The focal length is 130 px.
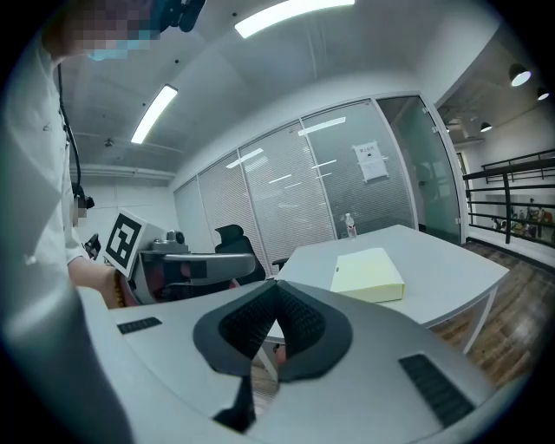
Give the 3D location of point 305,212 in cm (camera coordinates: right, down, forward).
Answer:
(35.3, -9.1, 170.5)

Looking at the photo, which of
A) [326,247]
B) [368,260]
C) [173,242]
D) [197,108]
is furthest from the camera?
[197,108]

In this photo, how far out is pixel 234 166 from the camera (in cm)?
200.3

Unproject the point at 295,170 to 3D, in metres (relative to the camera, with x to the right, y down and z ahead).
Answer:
(0.219, -0.665, 1.690)

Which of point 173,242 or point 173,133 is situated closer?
point 173,242

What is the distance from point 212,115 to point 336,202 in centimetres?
284.0

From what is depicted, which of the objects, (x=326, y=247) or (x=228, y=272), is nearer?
(x=228, y=272)

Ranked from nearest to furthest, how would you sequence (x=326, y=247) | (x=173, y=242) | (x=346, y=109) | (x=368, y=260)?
(x=173, y=242) → (x=368, y=260) → (x=326, y=247) → (x=346, y=109)

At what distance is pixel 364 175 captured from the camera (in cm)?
140.6

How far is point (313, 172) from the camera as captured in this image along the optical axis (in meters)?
1.611

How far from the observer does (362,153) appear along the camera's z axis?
1.371 meters

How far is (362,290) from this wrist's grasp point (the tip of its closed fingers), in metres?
0.409

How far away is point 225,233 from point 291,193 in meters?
1.018

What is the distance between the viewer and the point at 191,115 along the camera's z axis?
75.76 inches

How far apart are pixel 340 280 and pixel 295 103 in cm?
226.7

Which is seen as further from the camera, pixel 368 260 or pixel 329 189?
pixel 329 189

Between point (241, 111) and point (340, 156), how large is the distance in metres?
1.841

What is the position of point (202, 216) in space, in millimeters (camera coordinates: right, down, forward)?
(-1516, -67, 2377)

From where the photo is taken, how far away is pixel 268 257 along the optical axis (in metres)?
1.973

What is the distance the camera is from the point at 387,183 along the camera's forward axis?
1317 millimetres

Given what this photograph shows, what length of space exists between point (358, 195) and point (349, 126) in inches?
36.74

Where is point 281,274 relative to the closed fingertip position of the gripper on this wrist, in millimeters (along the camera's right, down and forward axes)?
(22, 286, 668)

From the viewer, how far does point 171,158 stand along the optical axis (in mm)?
2616

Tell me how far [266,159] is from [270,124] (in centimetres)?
57.0

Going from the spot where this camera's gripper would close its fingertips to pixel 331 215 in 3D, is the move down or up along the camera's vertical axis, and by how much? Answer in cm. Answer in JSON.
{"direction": "up", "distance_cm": 10.8}

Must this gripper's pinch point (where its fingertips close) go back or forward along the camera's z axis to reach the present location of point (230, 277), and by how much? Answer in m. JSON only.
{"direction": "forward", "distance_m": 0.024}

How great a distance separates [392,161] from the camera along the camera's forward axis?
4.099ft
